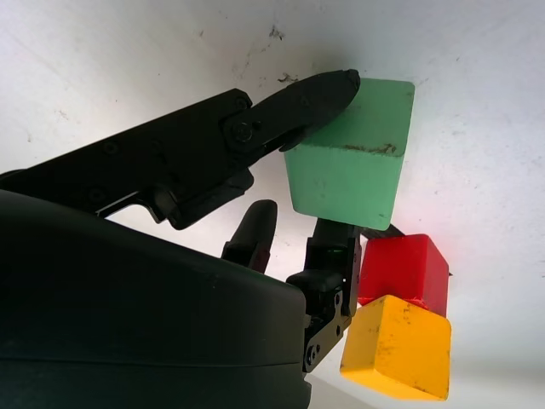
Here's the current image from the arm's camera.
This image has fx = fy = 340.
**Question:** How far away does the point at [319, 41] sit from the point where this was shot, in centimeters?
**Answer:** Roughly 14.6 centimeters.

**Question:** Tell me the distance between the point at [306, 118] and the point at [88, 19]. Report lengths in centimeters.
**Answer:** 15.8 centimeters

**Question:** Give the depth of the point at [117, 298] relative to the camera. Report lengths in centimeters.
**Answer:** About 5.5 centimeters from the camera.

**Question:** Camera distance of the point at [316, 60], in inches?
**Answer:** Its depth is about 6.1 inches.

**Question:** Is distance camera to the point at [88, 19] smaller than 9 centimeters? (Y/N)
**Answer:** N

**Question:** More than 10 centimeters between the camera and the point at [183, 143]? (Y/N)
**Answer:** N

